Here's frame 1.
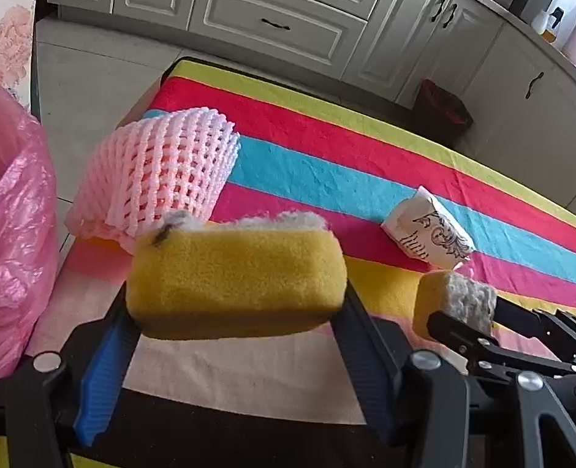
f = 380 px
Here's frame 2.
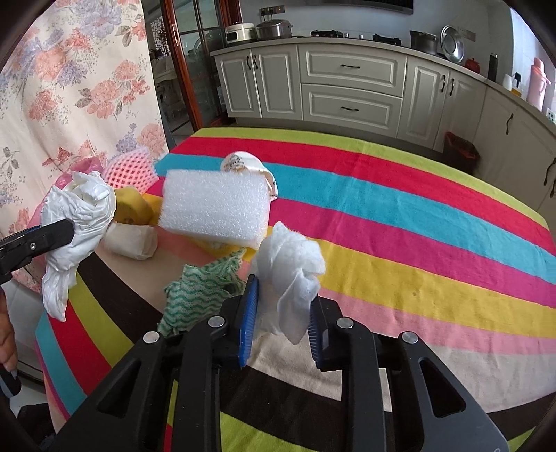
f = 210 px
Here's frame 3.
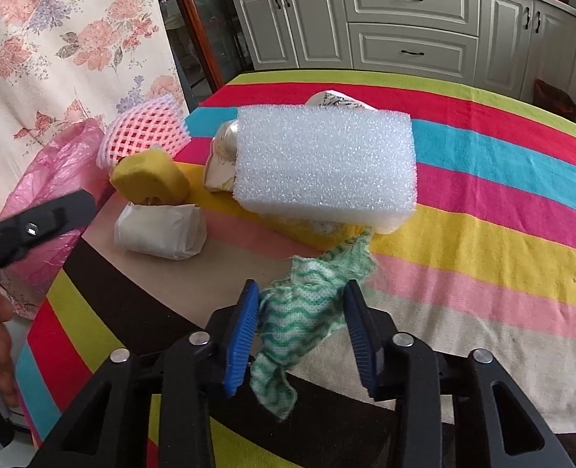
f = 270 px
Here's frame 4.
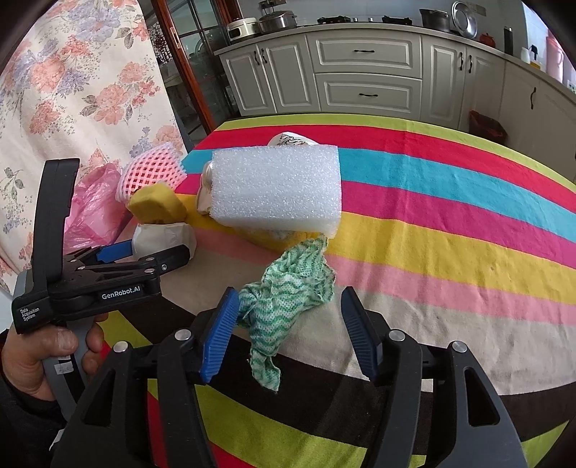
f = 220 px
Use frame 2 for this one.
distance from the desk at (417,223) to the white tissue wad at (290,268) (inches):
7.0
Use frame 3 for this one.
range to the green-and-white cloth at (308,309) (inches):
4.3
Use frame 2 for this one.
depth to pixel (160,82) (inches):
81.0
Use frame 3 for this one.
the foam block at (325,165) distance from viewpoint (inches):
4.5
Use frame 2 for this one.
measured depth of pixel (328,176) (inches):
10.4
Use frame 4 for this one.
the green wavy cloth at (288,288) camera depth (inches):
4.9
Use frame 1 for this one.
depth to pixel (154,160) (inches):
7.3
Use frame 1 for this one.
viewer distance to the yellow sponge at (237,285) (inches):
3.8
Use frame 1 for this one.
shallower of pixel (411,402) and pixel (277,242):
pixel (411,402)
